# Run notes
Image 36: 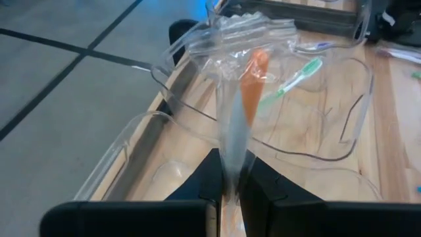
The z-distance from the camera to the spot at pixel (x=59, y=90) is 1.54 m.
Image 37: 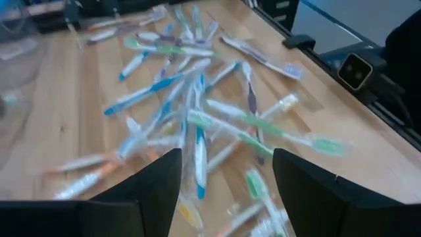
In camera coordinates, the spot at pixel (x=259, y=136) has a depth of 0.27 m.
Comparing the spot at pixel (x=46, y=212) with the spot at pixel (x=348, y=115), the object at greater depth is the spot at pixel (x=348, y=115).
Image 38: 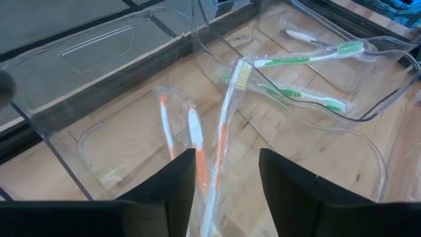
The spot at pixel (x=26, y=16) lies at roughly 1.63 m from the camera.
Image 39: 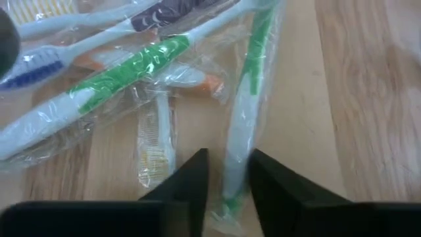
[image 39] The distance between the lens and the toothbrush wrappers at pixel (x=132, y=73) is 0.10 m.
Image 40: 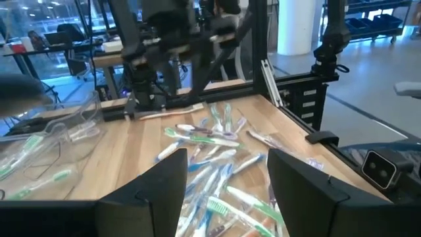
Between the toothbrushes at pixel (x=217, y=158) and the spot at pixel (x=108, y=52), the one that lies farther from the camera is the spot at pixel (x=108, y=52).
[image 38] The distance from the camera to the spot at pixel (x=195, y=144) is 0.25 m.
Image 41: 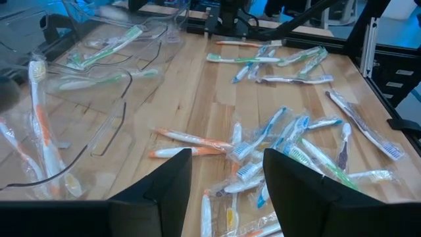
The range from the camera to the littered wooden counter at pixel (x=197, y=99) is 0.41 m.
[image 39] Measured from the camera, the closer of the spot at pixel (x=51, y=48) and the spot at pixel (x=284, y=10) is the spot at pixel (x=51, y=48).
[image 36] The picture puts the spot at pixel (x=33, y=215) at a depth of 1.08 m.
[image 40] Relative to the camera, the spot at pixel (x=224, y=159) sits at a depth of 0.38 m.
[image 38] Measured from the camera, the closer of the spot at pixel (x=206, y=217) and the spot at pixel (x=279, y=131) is the spot at pixel (x=206, y=217).
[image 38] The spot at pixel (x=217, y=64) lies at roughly 0.34 m from the camera.
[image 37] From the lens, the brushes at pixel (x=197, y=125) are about 0.26 m away.
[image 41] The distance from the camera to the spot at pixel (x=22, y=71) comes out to 0.40 m.
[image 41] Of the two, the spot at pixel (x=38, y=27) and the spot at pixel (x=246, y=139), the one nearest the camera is the spot at pixel (x=246, y=139).
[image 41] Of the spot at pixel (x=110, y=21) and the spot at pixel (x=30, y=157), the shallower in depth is the spot at pixel (x=30, y=157).
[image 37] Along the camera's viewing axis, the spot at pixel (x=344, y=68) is 0.32 m out.
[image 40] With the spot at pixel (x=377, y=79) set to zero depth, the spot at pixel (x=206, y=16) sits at -2.66 m.
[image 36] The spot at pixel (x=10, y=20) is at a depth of 2.13 m.
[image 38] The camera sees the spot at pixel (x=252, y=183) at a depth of 0.24 m.
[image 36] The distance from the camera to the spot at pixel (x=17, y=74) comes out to 1.67 m.
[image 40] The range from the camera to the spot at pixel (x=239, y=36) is 0.61 m.
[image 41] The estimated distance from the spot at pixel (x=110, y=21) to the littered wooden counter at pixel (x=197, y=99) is 0.43 m.
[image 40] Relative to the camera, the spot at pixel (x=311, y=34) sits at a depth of 4.01 m.
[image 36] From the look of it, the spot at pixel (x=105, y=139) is 1.31 m from the camera.
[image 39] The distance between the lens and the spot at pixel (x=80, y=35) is 0.11 m.
